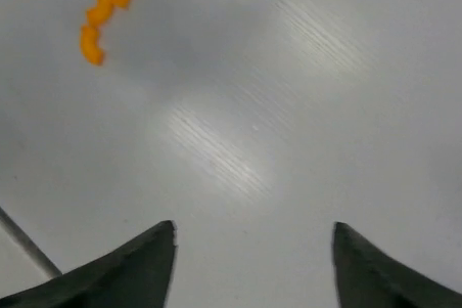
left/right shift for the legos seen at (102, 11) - Left 7in
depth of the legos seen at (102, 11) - 16in
